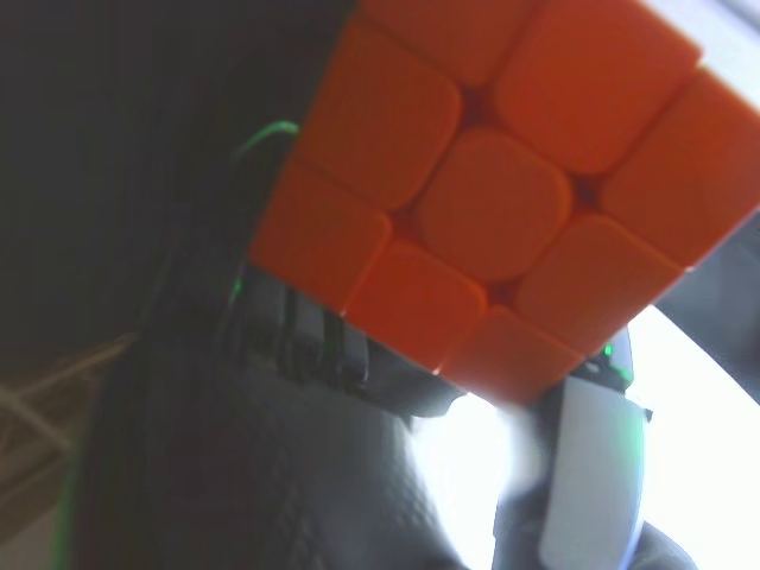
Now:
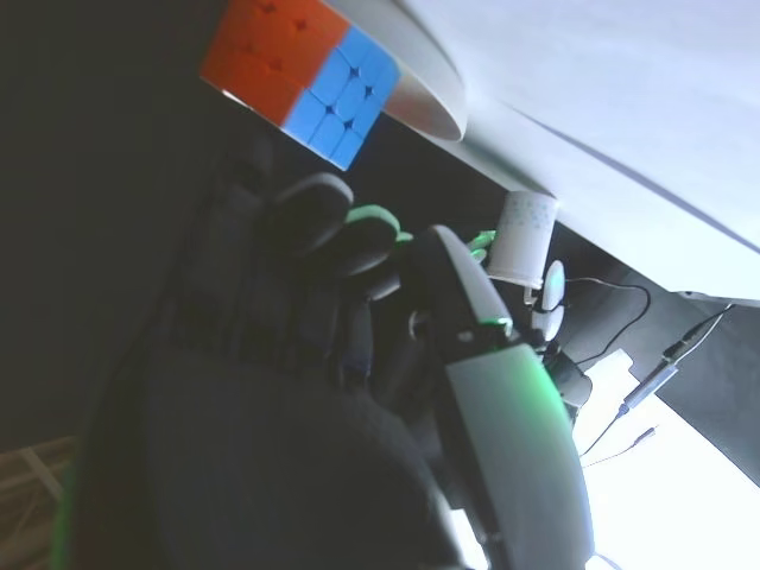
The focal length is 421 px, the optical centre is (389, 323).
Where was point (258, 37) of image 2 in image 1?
out of view
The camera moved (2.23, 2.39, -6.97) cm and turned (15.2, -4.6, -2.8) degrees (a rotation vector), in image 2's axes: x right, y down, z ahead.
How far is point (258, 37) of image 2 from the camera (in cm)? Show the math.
Match in image 1: out of view, so can't triangulate
Depth ≈ 26.6 cm
